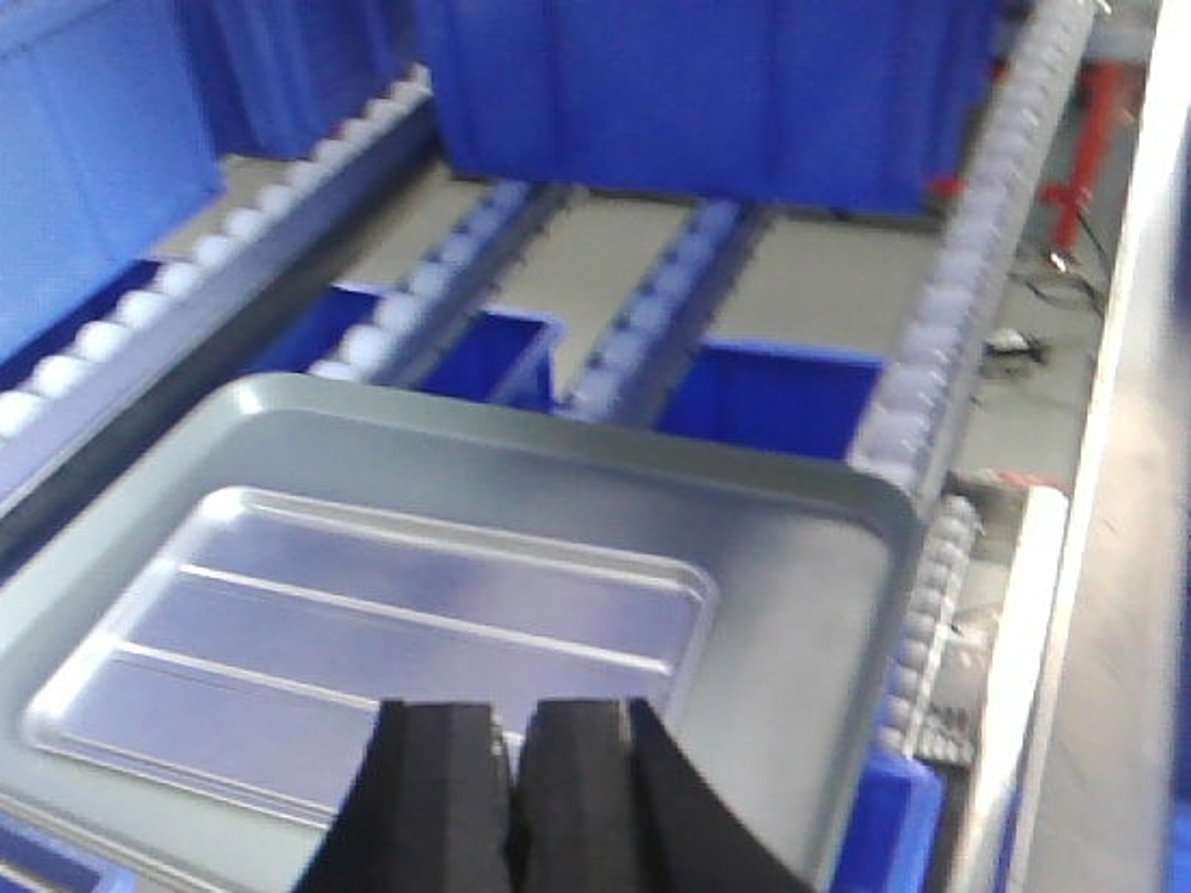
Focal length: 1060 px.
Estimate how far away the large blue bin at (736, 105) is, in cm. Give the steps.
Real size ≈ 34.0 cm
Edge pixels: (439, 105), (956, 105)
Size in pixels = 956 − 439 = 517 px
Depth = focal length × real size / size in pixels = 1060 × 34.0 / 517 = 69.7 cm
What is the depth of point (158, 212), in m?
0.676
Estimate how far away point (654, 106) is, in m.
0.683
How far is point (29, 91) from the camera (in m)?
0.565
